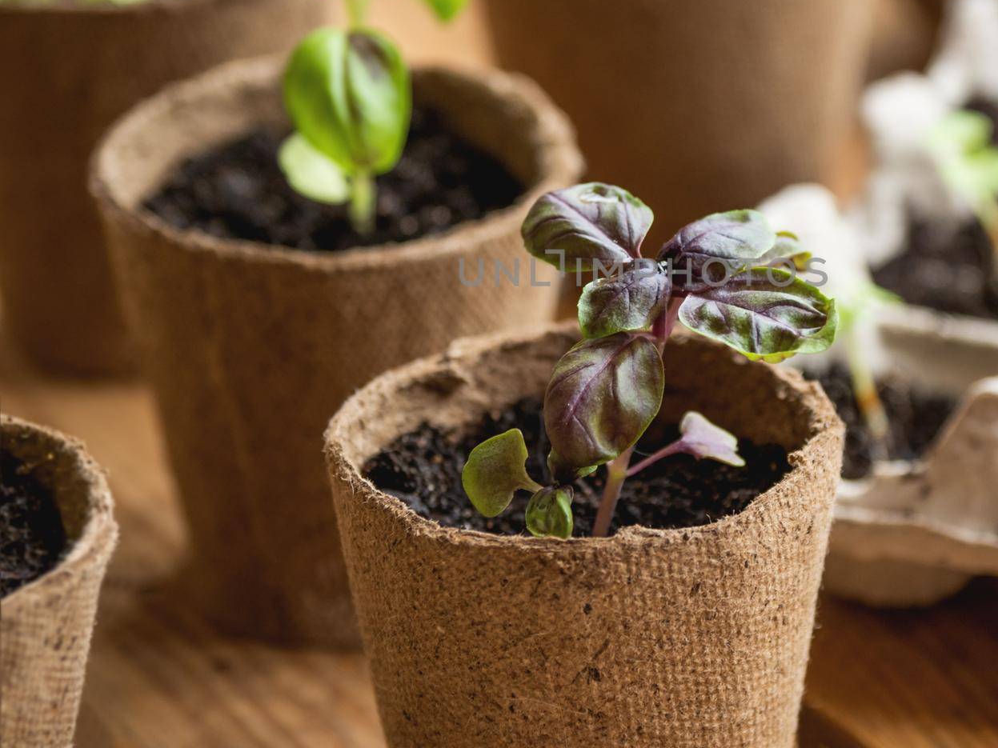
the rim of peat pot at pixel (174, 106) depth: 18in
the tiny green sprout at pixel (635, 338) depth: 13in
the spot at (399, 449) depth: 14in
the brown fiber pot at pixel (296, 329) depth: 16in
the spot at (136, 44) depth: 19in
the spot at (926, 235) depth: 20in
